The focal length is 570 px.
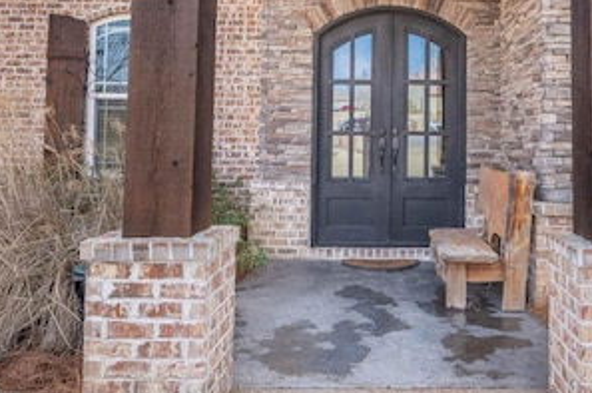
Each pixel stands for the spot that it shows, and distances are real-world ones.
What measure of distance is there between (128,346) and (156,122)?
837mm

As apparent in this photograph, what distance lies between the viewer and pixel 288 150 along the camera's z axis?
5.44 m

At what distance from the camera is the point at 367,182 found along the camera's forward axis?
544 centimetres

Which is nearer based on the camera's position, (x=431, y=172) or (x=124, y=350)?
(x=124, y=350)

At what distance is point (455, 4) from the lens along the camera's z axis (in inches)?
196

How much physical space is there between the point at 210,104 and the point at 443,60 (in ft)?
11.2

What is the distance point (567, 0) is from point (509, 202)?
4.84 feet

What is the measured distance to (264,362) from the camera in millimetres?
3089

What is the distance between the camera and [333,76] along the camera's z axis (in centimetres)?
543

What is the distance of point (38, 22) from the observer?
6442 millimetres

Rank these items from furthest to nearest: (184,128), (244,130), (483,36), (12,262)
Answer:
(244,130)
(483,36)
(12,262)
(184,128)

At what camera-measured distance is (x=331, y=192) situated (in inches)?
216

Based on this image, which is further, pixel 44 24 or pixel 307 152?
pixel 44 24

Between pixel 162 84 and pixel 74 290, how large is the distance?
1.37 meters

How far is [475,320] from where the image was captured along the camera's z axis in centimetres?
361

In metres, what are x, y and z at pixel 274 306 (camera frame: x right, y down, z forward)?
(-0.11, 0.71, 4.06)

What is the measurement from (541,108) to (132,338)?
290cm

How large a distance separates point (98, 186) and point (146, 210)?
5.60 ft

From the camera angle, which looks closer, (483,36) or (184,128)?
(184,128)

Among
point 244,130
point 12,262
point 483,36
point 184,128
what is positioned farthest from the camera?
point 244,130

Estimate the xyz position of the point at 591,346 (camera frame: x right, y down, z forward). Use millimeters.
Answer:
(1131, 574, 2127)

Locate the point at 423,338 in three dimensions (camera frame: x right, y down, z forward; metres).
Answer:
(0.74, 0.79, 3.31)

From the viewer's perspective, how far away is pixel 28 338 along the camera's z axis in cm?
323
